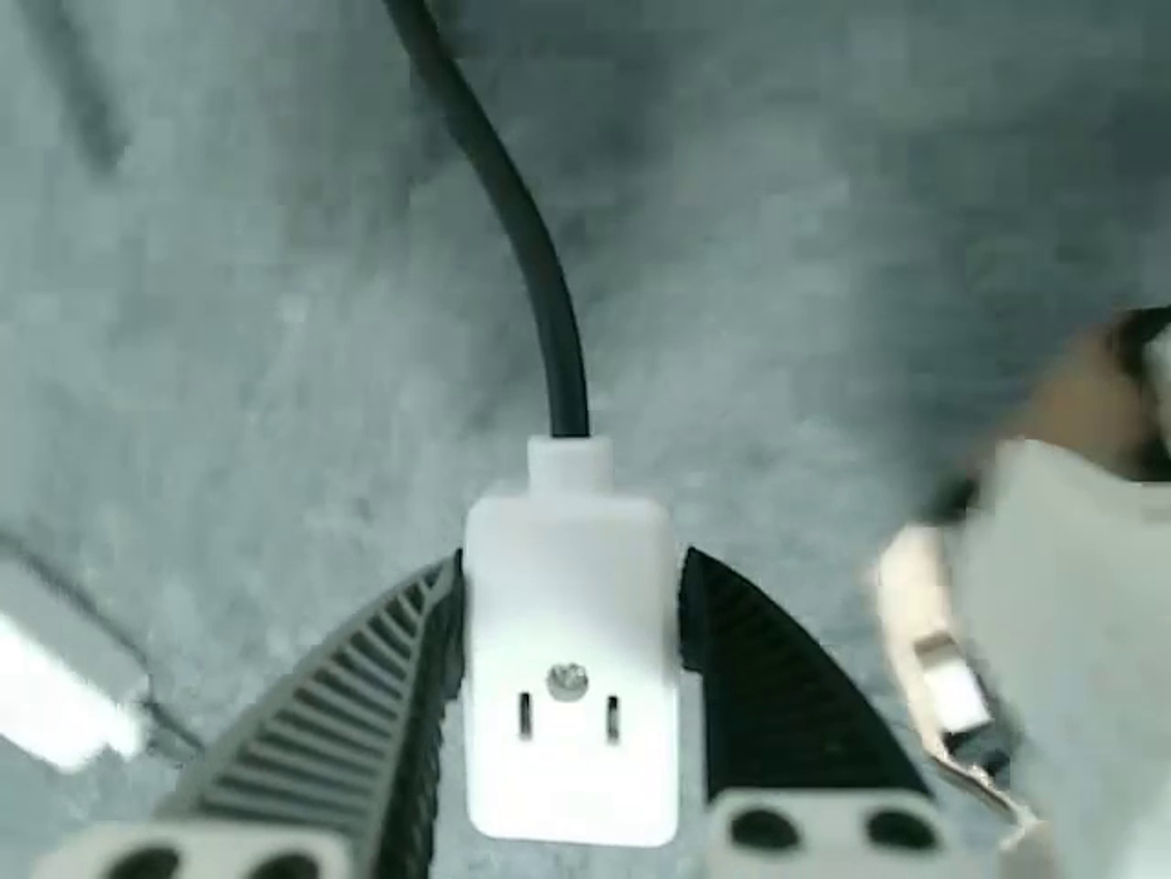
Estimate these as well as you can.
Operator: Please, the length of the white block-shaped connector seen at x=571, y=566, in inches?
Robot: 2.3 inches
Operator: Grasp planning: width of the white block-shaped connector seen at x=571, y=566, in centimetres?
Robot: 3.0 centimetres
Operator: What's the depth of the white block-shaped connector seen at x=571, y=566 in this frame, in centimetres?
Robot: 11.6 centimetres
